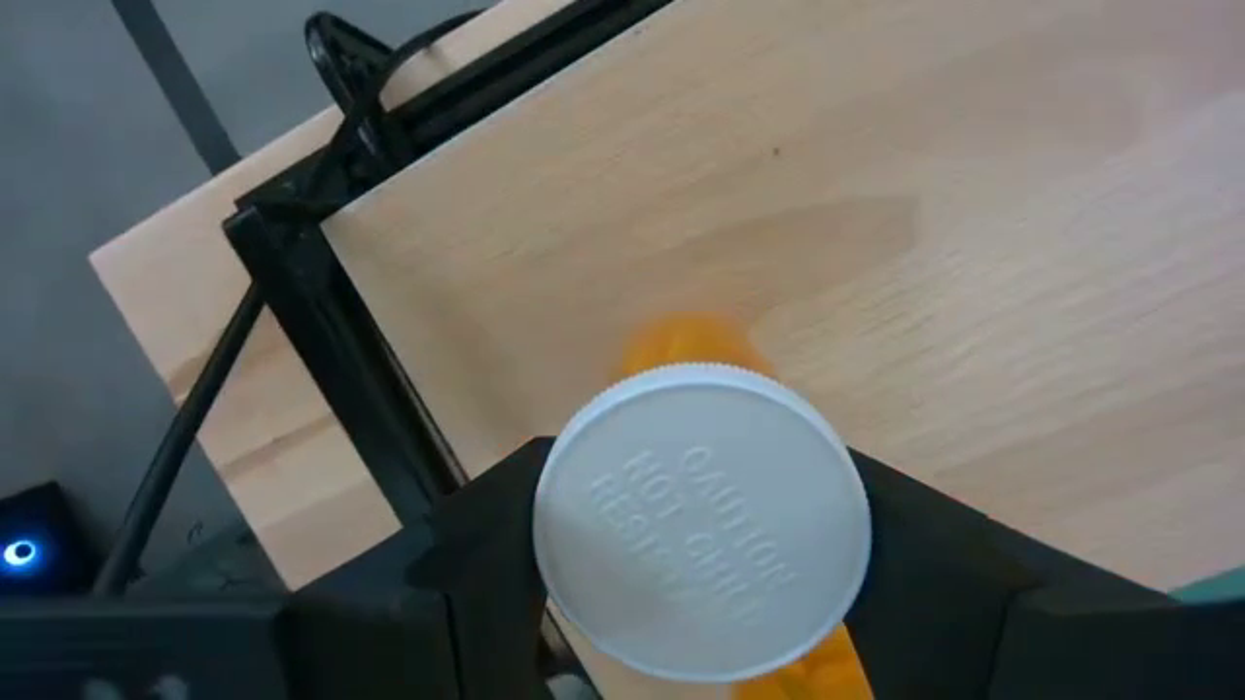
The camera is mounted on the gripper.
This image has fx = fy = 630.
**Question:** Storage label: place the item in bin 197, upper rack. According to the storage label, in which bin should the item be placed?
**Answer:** The item should be placed in bin 197.

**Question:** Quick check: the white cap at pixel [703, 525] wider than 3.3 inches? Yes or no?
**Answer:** No

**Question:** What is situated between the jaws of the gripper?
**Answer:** A round white cap with raised lettering is between the jaws.

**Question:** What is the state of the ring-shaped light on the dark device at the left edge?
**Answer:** Lit, glowing blue.

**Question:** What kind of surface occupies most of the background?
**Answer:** A light wooden board.

